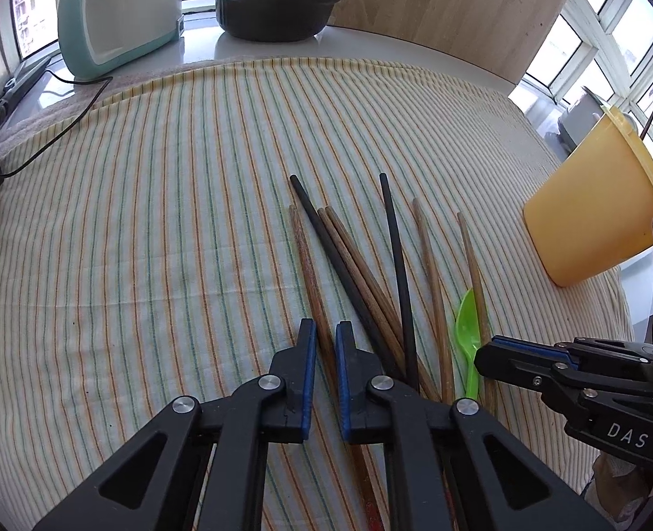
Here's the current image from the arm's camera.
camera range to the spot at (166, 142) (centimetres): 15
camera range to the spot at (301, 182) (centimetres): 16
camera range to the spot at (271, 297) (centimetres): 13
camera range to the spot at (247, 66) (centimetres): 20
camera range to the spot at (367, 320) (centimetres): 13
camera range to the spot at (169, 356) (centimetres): 10
